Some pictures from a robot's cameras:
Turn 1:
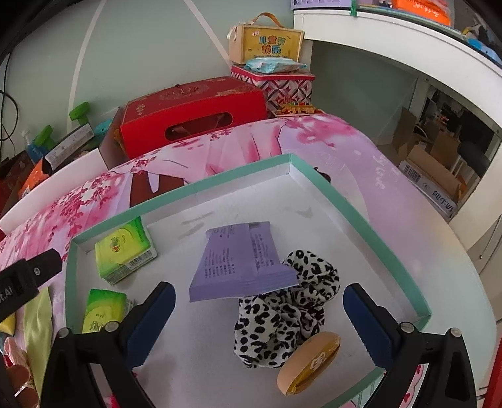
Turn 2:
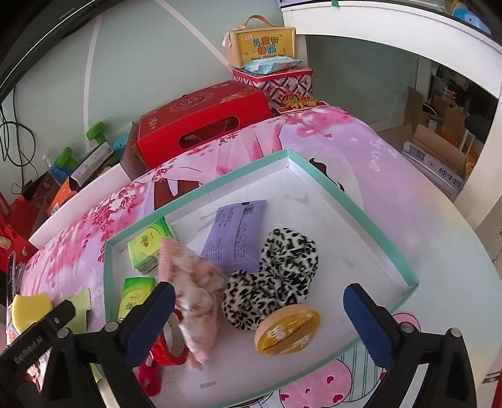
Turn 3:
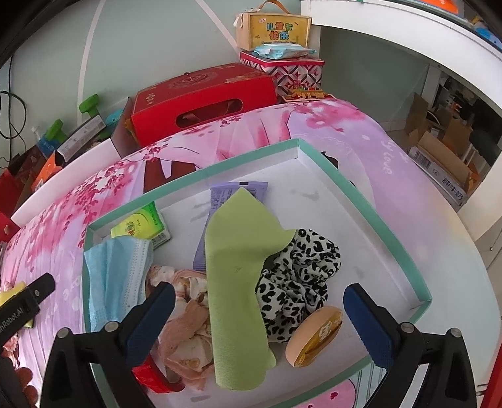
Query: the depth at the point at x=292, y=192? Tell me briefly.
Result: The depth of the point at x=292, y=192 is 0.221 m.
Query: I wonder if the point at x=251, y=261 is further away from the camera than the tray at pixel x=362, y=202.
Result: No.
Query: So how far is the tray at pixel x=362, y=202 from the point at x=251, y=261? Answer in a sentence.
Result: Measured in 3D, the distance from the tray at pixel x=362, y=202 to the point at x=251, y=261 is 0.125 m.
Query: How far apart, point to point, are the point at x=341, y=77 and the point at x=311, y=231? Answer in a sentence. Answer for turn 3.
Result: The segment joining the point at x=341, y=77 and the point at x=311, y=231 has a length of 0.940 m.
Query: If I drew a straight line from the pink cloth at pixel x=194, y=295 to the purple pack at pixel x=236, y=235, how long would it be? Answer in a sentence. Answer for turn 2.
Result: As the crow flies, the pink cloth at pixel x=194, y=295 to the purple pack at pixel x=236, y=235 is 0.079 m.
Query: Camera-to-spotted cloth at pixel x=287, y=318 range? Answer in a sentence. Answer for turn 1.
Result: In camera coordinates, the spotted cloth at pixel x=287, y=318 has a depth of 0.109 m.
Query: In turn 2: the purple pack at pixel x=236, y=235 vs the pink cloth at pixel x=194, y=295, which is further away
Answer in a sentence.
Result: Between the pink cloth at pixel x=194, y=295 and the purple pack at pixel x=236, y=235, the one that lies farther from the camera is the purple pack.
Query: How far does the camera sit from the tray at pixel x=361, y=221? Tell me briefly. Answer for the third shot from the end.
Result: The depth of the tray at pixel x=361, y=221 is 0.170 m.
